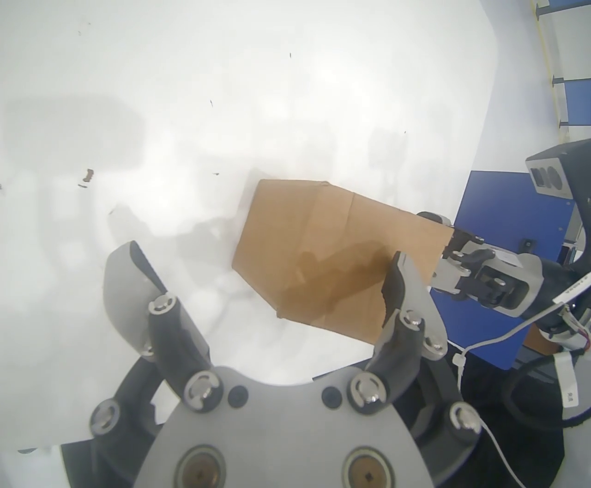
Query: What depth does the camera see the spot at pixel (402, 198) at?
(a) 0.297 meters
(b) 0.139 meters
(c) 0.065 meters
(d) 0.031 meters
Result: (a)
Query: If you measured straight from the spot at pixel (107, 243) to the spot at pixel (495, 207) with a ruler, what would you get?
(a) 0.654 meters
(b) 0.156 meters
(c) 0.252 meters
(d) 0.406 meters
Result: (a)
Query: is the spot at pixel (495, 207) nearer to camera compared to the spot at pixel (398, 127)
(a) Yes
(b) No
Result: (b)
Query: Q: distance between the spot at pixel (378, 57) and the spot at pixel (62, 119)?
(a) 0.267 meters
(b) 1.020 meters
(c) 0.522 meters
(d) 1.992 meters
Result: (a)
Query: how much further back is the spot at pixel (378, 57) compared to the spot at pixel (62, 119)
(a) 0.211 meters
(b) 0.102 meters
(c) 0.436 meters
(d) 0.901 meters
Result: (b)
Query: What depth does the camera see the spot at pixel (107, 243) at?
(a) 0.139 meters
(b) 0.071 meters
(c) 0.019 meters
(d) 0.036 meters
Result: (a)
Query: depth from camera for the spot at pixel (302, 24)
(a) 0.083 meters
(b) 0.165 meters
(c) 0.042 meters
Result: (b)
